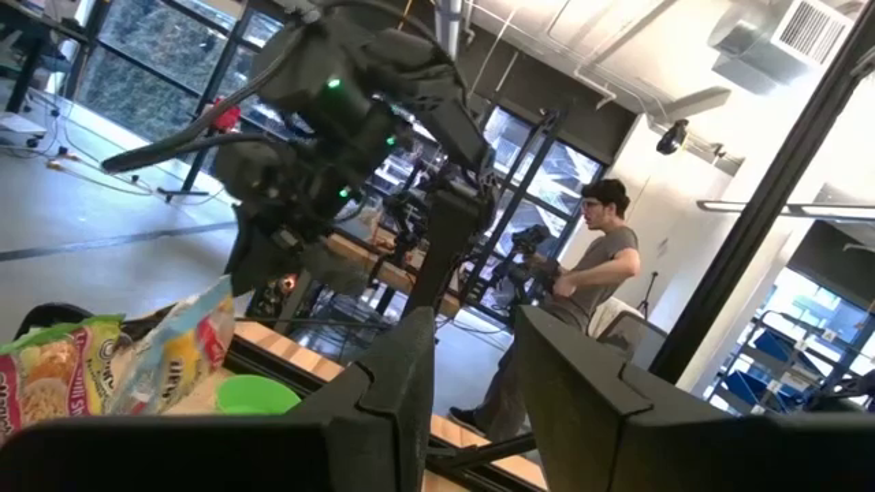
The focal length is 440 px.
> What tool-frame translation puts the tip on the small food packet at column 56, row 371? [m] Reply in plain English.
That's 0.339 meters left, 0.169 meters down and 0.219 meters forward.
